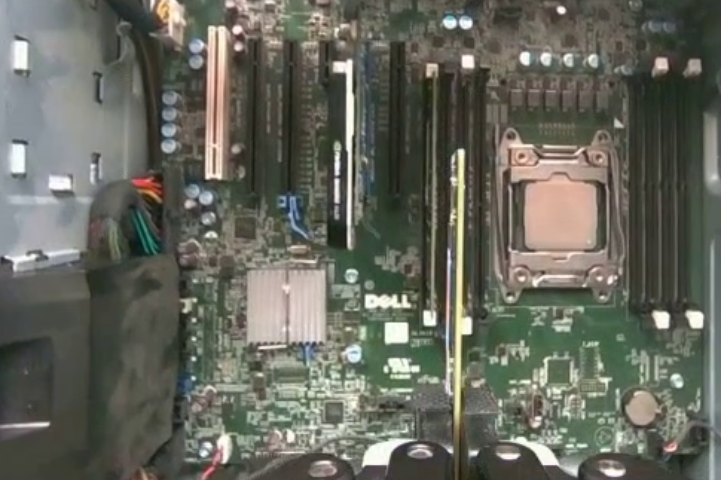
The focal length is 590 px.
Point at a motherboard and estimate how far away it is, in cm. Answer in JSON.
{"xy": [433, 201], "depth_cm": 34.5}
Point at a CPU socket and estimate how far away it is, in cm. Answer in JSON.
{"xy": [558, 228], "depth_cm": 34.5}
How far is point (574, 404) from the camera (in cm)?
35.0
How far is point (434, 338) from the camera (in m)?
0.346
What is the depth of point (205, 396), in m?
0.335
